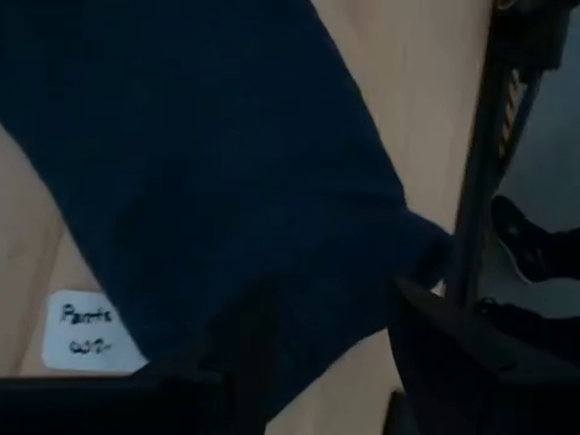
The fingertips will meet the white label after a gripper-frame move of 108 mm to the left, 54 mm down and 58 mm forward.
